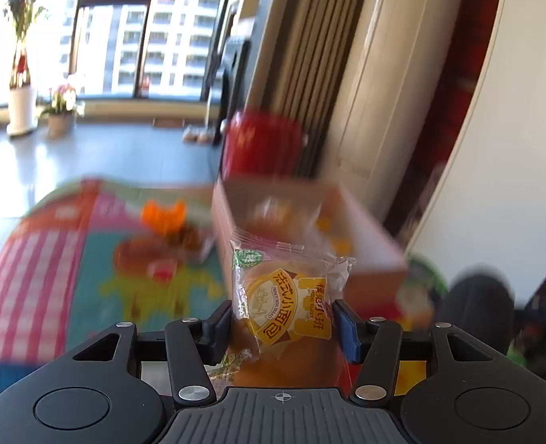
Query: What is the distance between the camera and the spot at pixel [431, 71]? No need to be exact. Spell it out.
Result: eighty-four centimetres
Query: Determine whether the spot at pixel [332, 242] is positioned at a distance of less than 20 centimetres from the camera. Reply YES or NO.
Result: NO
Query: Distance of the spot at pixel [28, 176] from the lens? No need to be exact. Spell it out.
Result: one hundred forty centimetres
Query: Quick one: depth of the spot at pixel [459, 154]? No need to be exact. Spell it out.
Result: seventy-six centimetres
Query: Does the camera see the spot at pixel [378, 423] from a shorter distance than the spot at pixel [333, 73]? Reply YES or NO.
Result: YES
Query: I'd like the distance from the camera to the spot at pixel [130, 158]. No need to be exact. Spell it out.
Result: one hundred eighty-three centimetres
